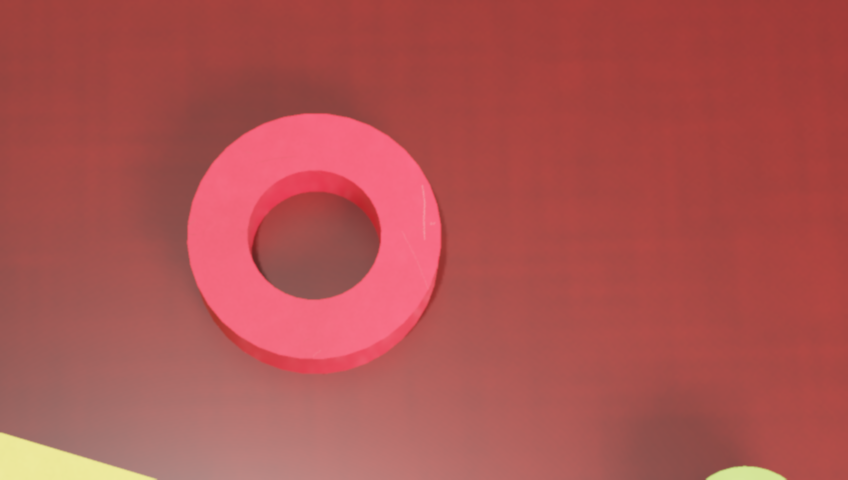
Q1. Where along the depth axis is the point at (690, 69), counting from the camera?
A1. roughly 556 millimeters

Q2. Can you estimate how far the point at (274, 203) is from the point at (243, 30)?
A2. roughly 47 millimeters

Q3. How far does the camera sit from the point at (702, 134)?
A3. roughly 552 millimeters

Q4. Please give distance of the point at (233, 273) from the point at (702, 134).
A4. roughly 124 millimeters

